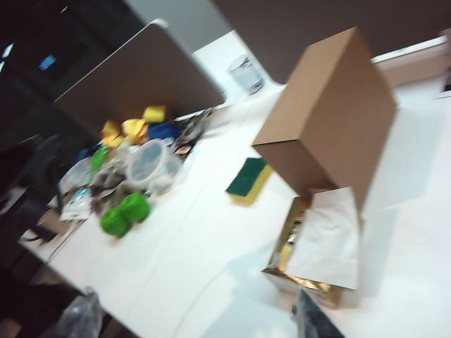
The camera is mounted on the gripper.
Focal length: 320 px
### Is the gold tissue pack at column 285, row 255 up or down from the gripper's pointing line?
down

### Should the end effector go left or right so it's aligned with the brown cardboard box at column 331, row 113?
right

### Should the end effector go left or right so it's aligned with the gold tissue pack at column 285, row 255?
right

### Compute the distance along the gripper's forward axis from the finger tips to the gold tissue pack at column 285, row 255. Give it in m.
~0.253 meters

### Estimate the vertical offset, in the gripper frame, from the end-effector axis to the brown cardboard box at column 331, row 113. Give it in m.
0.085 meters down

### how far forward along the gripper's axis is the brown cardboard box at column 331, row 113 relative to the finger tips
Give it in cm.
~35.9 centimeters

